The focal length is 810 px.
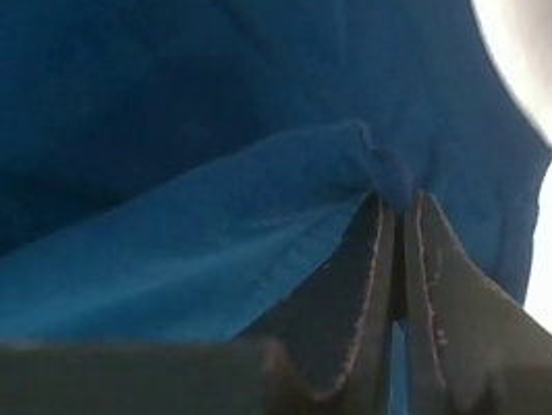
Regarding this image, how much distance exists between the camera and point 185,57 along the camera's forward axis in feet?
0.873

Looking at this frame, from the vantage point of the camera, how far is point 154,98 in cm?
27.0

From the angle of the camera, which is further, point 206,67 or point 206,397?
point 206,67

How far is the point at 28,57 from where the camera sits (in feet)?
0.875

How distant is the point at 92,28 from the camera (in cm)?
26.4

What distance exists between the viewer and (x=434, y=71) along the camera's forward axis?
0.910 ft

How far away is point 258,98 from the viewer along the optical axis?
0.882 ft

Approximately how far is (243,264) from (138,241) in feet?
0.113

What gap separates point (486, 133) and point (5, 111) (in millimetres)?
163

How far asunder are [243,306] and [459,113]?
0.101m

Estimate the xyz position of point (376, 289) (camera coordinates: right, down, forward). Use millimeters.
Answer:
(12, 10, 98)

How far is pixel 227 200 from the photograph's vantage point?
26.5 cm

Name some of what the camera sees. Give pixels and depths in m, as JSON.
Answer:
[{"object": "navy cloth", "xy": [46, 28], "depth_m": 0.264}]

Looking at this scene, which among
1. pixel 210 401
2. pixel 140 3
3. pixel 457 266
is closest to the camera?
pixel 210 401

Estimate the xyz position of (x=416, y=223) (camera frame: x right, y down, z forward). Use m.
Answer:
(0.022, 0.002, 0.123)

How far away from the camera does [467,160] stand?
0.290 m

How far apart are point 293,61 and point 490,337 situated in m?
0.194

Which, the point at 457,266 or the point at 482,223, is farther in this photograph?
the point at 482,223
